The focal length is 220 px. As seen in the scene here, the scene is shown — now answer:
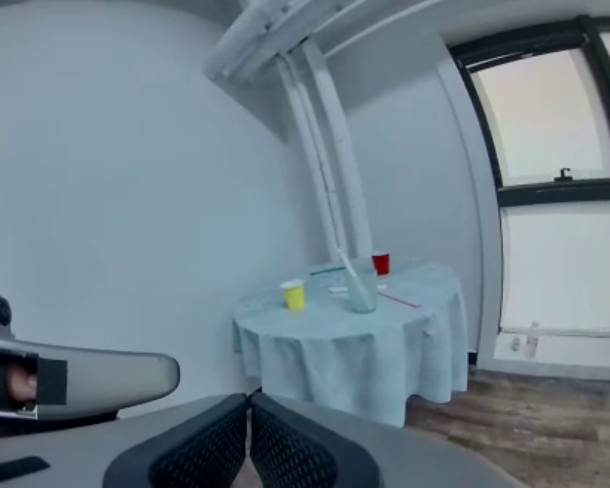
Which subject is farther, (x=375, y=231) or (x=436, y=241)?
(x=375, y=231)

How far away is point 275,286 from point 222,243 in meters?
0.36

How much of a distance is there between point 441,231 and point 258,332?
1069 mm

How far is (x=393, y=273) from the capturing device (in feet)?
2.69

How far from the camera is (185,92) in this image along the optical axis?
1002 millimetres

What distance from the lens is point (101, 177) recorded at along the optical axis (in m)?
0.65

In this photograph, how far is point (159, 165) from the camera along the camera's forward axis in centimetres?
85.6

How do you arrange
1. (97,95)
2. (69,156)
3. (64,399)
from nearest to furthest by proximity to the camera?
(64,399) < (69,156) < (97,95)

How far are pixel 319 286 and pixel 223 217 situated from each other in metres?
0.60

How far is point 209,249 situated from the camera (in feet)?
3.29

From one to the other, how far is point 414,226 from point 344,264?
82.4cm

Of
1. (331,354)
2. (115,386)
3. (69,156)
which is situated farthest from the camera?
(69,156)

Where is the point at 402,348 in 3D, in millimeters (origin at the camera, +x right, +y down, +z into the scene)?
(220, 216, 455)

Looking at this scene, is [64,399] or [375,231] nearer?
[64,399]

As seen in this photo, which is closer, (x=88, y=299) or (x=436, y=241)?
(x=88, y=299)

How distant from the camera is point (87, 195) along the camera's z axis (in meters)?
0.60

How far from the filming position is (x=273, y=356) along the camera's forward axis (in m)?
0.51

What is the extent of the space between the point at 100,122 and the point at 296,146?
113.1 centimetres

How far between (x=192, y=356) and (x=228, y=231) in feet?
2.11

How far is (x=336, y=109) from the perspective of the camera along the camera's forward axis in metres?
1.13

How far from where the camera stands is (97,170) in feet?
2.08

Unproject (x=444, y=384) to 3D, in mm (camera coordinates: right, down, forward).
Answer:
(367, 327, 477)

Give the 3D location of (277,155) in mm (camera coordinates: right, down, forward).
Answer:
(-167, -598, 1498)
